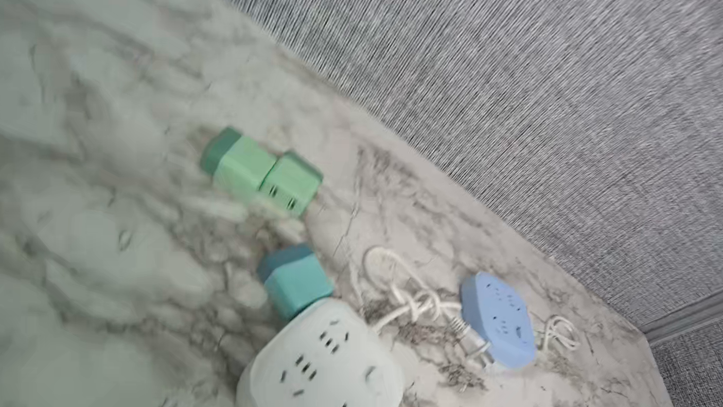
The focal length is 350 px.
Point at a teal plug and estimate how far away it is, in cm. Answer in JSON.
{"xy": [291, 271], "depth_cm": 25.2}
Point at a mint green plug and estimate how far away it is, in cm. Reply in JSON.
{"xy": [291, 184], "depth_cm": 29.5}
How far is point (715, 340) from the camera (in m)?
0.727
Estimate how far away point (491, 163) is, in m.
0.577
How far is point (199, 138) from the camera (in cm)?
28.7
